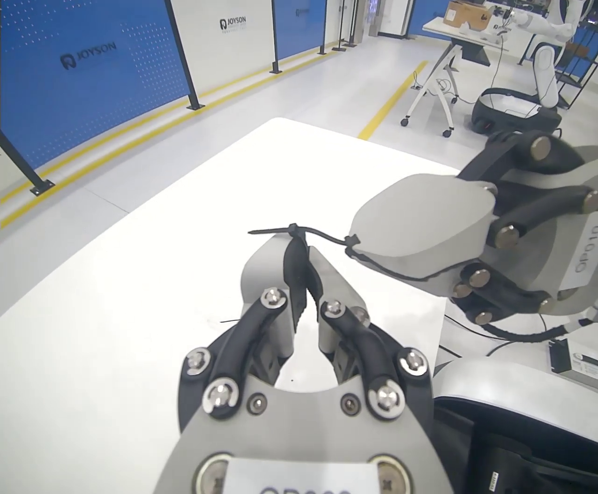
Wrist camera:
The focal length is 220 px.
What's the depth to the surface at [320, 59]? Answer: 3.506 meters.
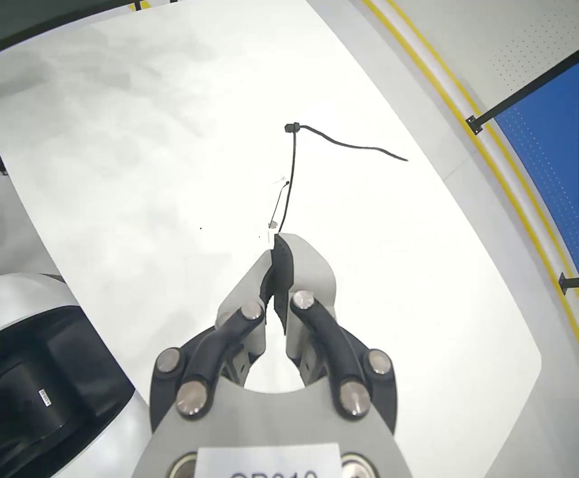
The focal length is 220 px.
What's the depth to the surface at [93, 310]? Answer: 0.226 meters.
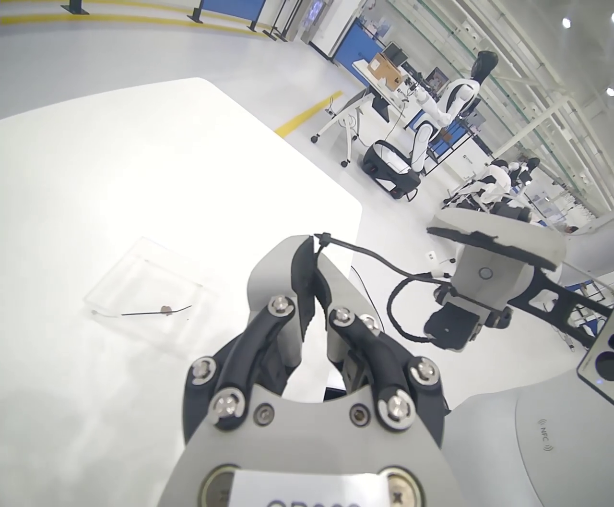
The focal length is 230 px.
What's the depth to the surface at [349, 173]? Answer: 2.506 meters.
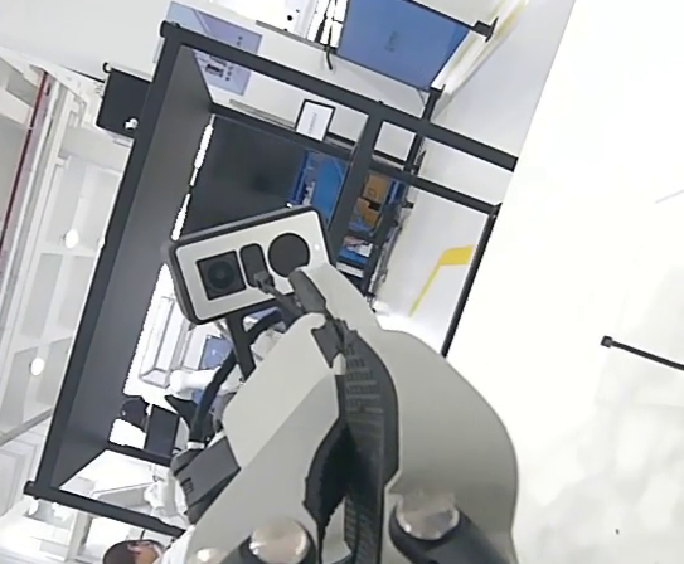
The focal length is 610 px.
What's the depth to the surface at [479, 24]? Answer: 2.350 meters.
